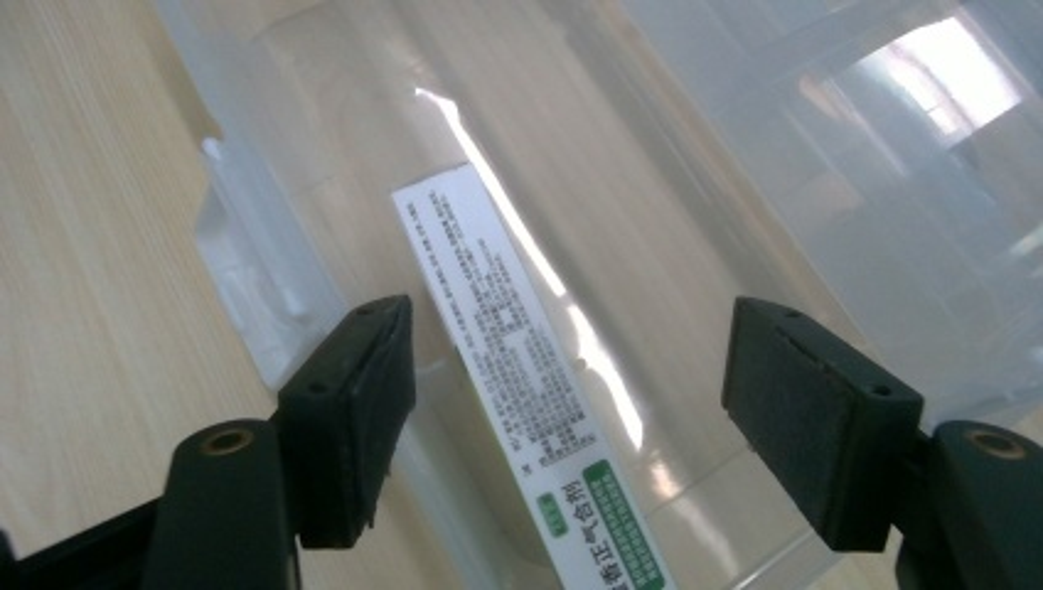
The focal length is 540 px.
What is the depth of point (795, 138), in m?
0.284
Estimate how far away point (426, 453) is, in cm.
23.5
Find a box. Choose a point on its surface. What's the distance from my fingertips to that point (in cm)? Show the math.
Where the fingertips would meet: at (562, 326), depth ≈ 11.2 cm
Box: at (493, 306), depth ≈ 15.2 cm
Forward = object depth - fingertip depth = 15.2 - 11.2 = 4.0 cm
Right of the fingertips ≈ -1.7 cm
Down from the fingertips ≈ -0.3 cm
Straight-line distance = sqrt(forward^2 + right^2 + down^2) = sqrt(4.0^2 + (-1.7)^2 + (-0.3)^2) = 4.4 cm
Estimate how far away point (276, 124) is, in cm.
26.5
